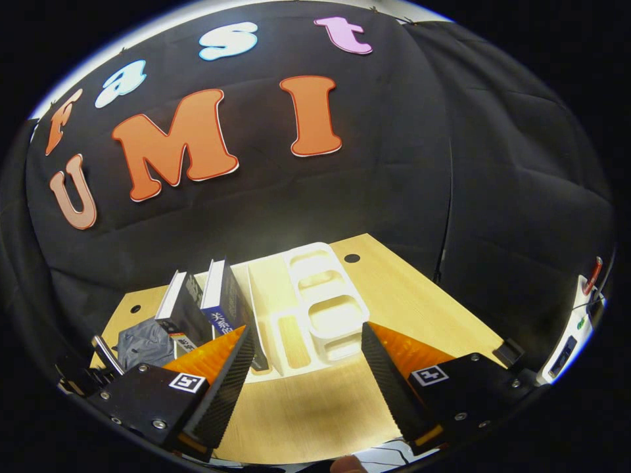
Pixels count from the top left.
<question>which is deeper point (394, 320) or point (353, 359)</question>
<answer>point (394, 320)</answer>
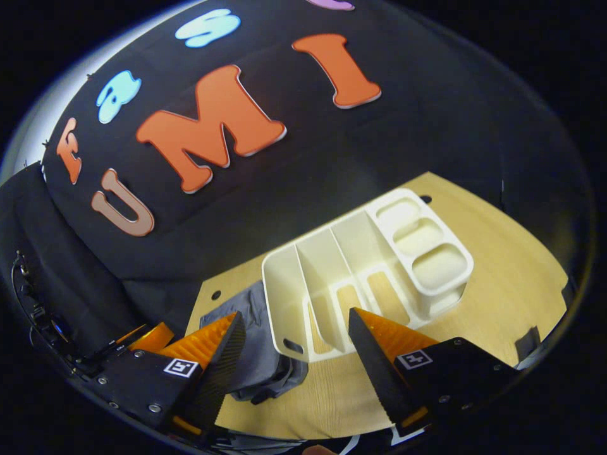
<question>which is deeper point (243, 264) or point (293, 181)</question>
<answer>point (243, 264)</answer>
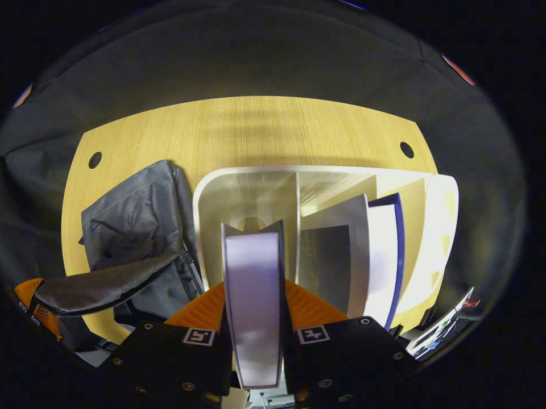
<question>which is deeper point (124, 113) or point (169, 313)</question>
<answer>point (124, 113)</answer>
